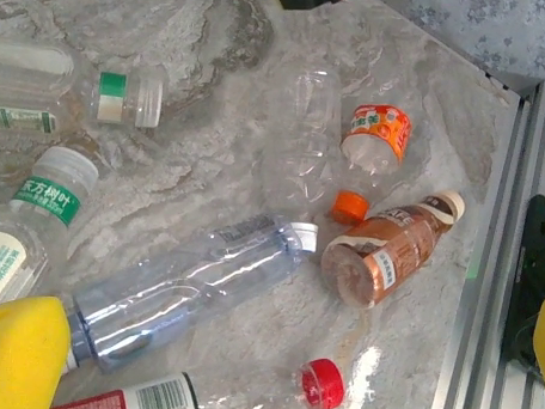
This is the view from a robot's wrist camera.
Select the object closer to the gripper's fingertips: the orange cap at x=350, y=207 or the green label at x=40, y=191. -> The green label
When the red cap at x=320, y=374 is moved to the orange cap at x=350, y=207, is the motion up or down in the image? -> Up
To sit in the horizontal centre of the image, should the white cap at x=66, y=159 move right or left? -> Right
To get to the red cap at x=320, y=374, what vertical direction in the photo does the white cap at x=66, y=159 need to move in? -> Down
The red cap at x=320, y=374 stays put; if you carried the white cap at x=66, y=159 there, would you move it right or left across the image? -> Right
